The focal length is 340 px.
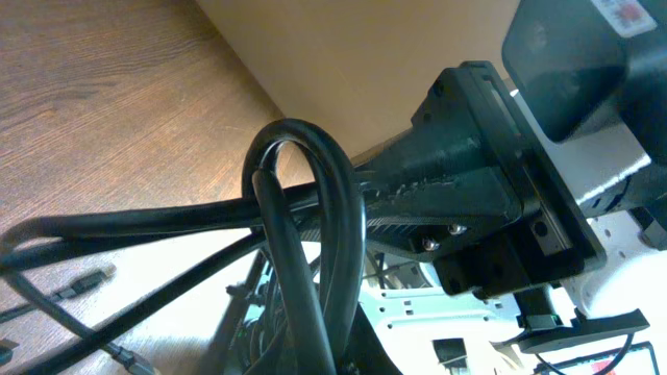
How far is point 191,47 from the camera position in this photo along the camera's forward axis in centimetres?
63.7

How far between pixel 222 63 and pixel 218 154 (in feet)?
0.84

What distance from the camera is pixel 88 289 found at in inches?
12.70

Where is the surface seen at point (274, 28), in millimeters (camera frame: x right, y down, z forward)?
(-131, -350, 739)

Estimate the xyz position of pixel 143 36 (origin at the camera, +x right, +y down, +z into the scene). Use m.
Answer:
(-0.308, -0.244, 0.540)

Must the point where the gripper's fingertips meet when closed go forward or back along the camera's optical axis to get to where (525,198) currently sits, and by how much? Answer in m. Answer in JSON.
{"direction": "forward", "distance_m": 0.024}

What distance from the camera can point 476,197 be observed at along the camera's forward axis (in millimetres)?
119

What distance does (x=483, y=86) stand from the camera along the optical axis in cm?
14.3

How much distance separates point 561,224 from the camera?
121 millimetres

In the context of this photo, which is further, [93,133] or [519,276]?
[93,133]

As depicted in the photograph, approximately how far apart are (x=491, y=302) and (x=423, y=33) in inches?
21.84

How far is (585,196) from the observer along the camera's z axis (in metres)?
0.14

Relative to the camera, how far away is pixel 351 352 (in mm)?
63

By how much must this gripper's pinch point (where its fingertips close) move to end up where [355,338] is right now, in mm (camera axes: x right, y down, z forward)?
(5, -4, -28)

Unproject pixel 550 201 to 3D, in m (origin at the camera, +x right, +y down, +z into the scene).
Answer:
(0.080, 0.005, 0.125)

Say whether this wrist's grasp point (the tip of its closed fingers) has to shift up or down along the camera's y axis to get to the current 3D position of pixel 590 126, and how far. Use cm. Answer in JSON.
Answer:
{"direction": "up", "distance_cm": 5.3}

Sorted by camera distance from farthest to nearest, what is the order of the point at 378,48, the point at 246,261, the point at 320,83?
the point at 320,83, the point at 378,48, the point at 246,261

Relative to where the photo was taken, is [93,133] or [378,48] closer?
[93,133]

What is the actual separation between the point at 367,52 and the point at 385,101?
117 mm

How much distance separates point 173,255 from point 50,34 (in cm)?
30.6

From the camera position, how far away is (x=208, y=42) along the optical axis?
0.70 metres

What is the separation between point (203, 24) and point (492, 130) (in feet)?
2.45

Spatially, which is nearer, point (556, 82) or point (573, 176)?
point (556, 82)

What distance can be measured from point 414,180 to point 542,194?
48mm

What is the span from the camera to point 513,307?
37.2cm

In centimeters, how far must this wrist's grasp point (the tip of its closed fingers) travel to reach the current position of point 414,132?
7.8

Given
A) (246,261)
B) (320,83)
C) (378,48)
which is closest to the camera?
(246,261)
